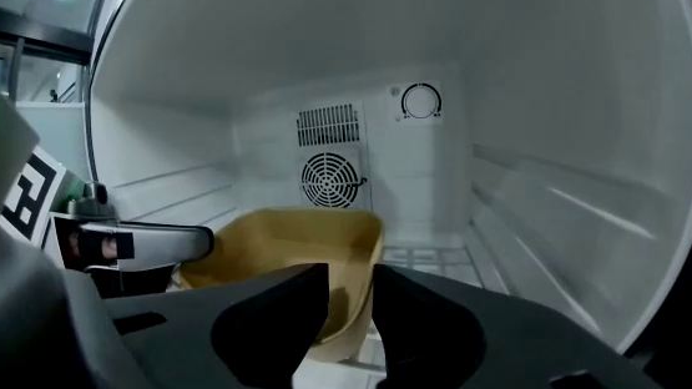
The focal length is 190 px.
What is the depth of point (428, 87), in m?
0.196
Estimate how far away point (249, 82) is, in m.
0.206
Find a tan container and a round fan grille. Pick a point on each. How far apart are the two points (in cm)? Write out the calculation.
Tan container: pixel (266, 240), depth ≈ 18.7 cm
Round fan grille: pixel (329, 182), depth ≈ 24.5 cm
Gap in the image plane ≈ 8.8 cm
Depth gap = 24.5 − 18.7 = 5.8 cm
Straight-line distance = √(gap in the image plane² + depth gap²) = √(8.8² + 5.8²) = 10.5 cm
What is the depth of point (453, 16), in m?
0.100
